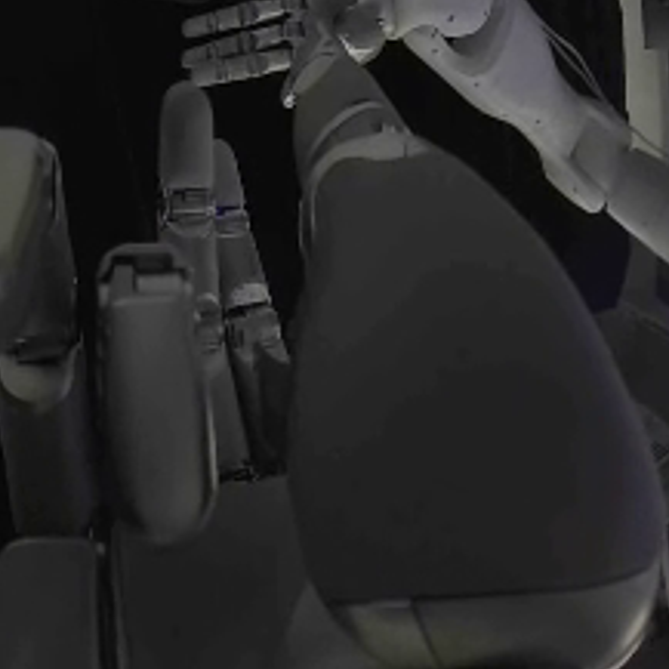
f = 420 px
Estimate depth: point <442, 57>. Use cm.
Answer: 39.9 cm
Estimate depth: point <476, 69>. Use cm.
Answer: 39.5 cm
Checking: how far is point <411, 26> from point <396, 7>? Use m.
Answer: 0.024 m
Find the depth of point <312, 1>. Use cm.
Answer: 34.6 cm
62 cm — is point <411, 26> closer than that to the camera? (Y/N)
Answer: Y
